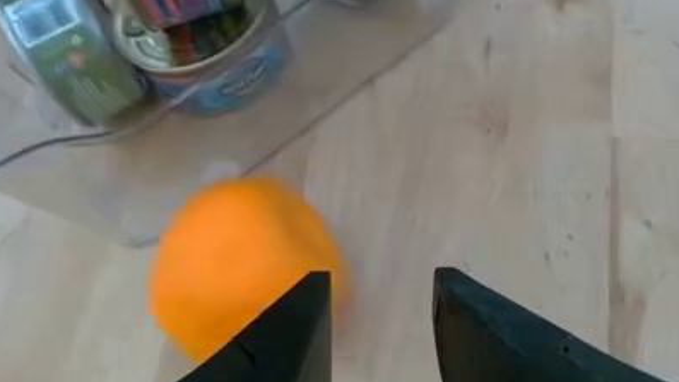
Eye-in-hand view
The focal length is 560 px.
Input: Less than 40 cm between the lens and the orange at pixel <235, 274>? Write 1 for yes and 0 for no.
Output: 1
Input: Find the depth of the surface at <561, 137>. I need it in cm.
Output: 26.0
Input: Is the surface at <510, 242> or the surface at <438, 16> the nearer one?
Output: surface at <510, 242>
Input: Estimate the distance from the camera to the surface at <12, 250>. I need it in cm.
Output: 28.2
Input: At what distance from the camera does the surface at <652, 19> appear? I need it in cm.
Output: 27.9
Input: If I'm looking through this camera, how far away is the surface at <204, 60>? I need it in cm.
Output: 25.6
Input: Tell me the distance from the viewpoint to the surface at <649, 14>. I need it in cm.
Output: 28.1
